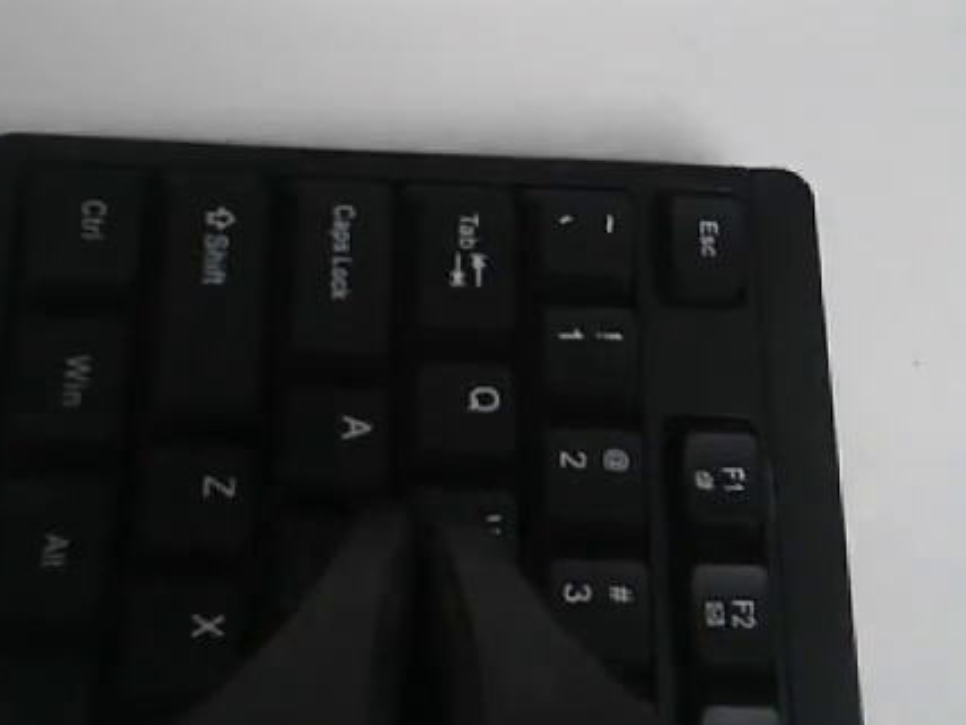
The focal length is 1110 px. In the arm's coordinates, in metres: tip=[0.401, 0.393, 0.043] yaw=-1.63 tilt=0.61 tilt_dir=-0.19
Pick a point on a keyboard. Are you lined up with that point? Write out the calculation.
Keyboard: pixel (177, 353)
Spot straight below the gripper: (374, 635)
Gap right in the image ≈ -0.030 m
Gap up in the image ≈ 0.039 m
Image right, in the arm's axes = (cos(yaw), sin(yaw)) = (cos(-1.63), sin(-1.63)) = (-0.059, -0.998)
Image up, in the arm's axes = (-sin(yaw), cos(yaw)) = (0.998, -0.059)
Move = gap right * image right + gap up * image up = -0.030 * (-0.059, -0.998) + 0.039 * (0.998, -0.059) = (0.041, 0.028) m
Target = tip + move = (0.401, 0.393) + (0.041, 0.028) = (0.442, 0.421) m
Distance to move = sqrt(0.041^2 + 0.028^2) = 0.050 m
Lined up (within 0.02 m)? 0.050 >= 0.02, so no
